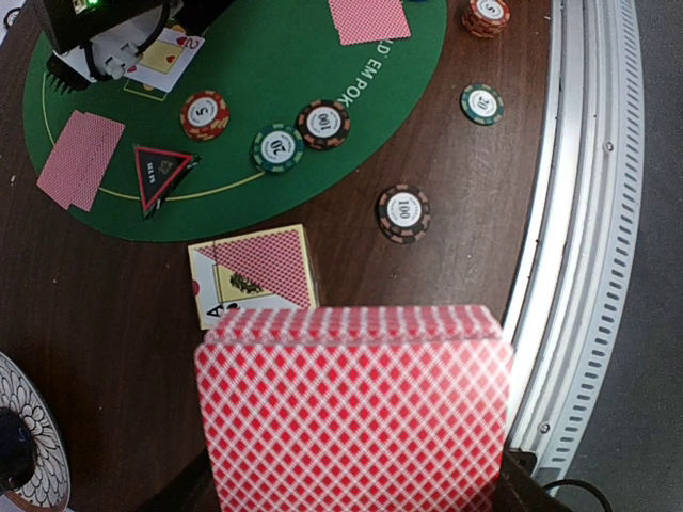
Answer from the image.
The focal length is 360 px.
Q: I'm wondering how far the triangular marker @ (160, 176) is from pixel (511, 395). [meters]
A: 0.350 meters or so.
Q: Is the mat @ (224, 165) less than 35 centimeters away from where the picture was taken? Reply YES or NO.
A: YES
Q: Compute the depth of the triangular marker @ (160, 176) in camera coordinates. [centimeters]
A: Estimated at 26.1 centimeters.
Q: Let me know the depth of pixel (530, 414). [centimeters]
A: 27.6 centimeters from the camera.
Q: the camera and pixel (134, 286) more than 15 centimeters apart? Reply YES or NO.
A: YES
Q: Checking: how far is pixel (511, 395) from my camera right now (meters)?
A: Around 0.277 meters.
